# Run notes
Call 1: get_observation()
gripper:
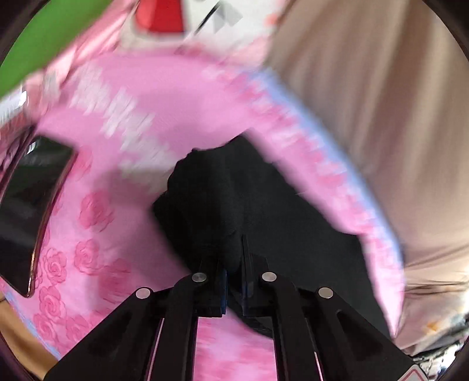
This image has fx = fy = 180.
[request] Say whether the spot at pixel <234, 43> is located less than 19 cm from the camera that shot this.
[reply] No.
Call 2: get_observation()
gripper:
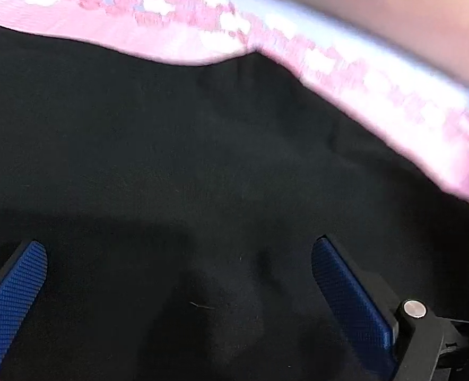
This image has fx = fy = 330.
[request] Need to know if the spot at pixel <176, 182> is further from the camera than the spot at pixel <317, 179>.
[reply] No.
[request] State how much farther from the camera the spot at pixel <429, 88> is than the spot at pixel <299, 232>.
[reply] 26.8 cm more distance.
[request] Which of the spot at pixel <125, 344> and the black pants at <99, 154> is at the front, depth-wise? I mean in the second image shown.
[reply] Closer: the spot at pixel <125, 344>
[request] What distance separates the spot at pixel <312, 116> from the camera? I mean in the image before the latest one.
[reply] I'd say 45.4 cm.
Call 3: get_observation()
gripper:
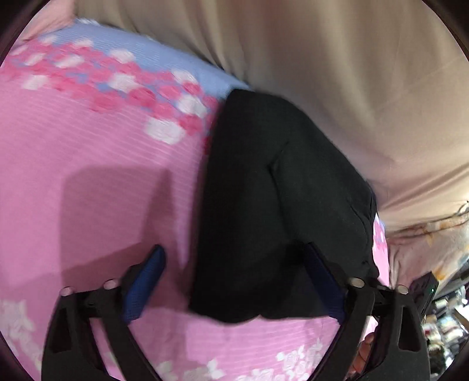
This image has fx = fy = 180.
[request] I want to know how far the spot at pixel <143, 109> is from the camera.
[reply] Estimated at 14.3 cm.
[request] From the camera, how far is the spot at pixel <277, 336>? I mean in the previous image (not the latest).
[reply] About 13.4 cm.
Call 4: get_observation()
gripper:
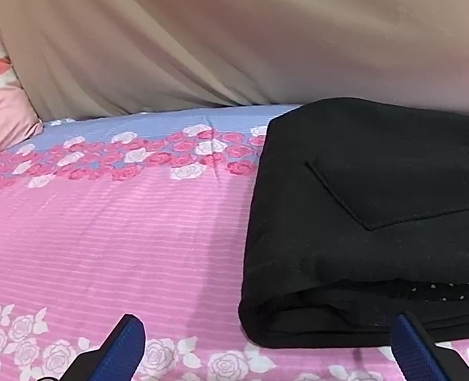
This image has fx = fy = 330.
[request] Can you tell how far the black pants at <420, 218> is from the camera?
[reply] About 15.4 cm from the camera.
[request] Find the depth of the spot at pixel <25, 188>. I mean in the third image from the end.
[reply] It's about 12.8 cm away.
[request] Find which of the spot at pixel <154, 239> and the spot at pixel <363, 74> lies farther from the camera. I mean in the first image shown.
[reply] My answer is the spot at pixel <363, 74>.
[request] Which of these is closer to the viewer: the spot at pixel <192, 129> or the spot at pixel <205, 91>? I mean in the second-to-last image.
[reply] the spot at pixel <192, 129>
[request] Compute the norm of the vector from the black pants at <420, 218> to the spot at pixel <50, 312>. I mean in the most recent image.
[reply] About 23.9 cm, straight-line.
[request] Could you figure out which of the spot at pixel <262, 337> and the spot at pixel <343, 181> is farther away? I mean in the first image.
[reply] The farther one is the spot at pixel <343, 181>.
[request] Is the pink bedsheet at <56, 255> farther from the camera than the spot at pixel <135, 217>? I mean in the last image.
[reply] No.
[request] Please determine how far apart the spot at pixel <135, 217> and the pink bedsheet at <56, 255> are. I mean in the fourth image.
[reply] Close to 7.8 cm.
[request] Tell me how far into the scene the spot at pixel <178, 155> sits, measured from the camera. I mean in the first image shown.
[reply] Roughly 19.9 cm.
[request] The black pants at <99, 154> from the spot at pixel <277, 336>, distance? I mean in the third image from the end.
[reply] 12.3 cm
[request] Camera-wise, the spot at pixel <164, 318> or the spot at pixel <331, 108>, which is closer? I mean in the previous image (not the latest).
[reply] The spot at pixel <164, 318>, I think.
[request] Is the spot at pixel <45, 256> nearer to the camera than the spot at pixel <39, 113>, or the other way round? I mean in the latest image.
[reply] The spot at pixel <45, 256> is closer to the camera.
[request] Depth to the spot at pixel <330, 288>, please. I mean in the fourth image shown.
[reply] Somewhere near 14.1 cm.
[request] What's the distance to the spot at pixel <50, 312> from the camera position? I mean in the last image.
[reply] 18.7 cm or so.
